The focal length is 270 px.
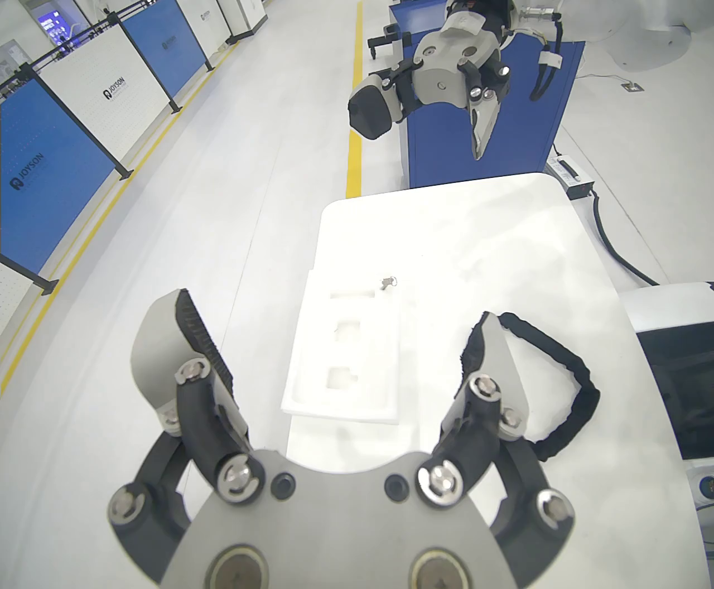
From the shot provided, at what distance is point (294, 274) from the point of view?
4.766ft

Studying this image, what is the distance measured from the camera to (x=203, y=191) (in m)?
2.155

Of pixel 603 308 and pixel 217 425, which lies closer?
pixel 217 425

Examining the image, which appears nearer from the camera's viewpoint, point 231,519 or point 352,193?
point 231,519

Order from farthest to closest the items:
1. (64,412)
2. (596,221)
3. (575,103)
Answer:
(575,103) > (64,412) > (596,221)

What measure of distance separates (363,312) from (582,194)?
146.1 centimetres

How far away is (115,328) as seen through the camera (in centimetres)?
159.2

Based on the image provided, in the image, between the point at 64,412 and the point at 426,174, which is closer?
the point at 426,174

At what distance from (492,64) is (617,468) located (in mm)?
521

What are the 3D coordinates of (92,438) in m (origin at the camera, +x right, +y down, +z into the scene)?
(-1.234, 0.692, 1.229)

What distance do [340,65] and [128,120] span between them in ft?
8.016

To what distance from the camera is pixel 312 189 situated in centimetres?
180.0

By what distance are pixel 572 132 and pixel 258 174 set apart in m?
2.147

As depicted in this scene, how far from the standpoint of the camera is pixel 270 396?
113.8cm

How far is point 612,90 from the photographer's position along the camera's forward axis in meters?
1.657

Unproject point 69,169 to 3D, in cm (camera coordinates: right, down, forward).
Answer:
(-252.9, -120.4, 227.1)

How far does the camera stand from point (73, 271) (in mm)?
2058

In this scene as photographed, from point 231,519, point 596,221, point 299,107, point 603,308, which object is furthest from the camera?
point 299,107

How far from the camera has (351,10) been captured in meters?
4.035

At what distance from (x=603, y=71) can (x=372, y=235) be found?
2.743 metres

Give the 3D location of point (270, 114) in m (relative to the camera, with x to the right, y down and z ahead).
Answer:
(-0.714, -1.837, 2.593)

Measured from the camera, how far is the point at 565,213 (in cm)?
56.8

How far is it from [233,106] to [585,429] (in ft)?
12.733
